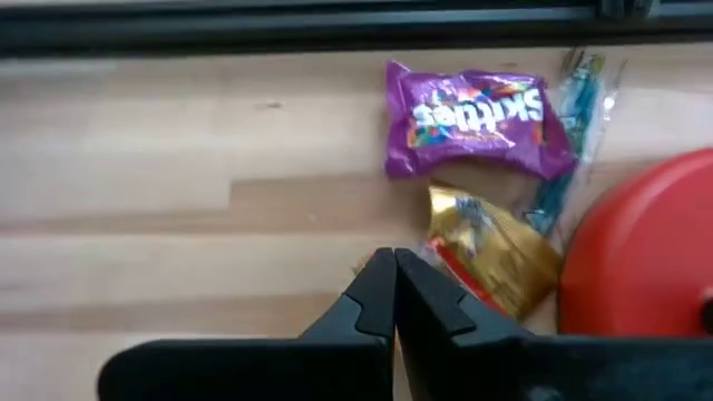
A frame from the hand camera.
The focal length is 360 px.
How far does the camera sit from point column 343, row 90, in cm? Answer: Roughly 18.6 centimeters.
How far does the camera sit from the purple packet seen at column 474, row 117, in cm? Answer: Roughly 15.9 centimeters.
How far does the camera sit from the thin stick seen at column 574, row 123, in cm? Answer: Roughly 17.4 centimeters.
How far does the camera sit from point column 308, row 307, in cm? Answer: Roughly 16.0 centimeters.
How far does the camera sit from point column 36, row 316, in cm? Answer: Roughly 16.4 centimeters.
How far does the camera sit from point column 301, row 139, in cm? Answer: Roughly 18.1 centimeters.
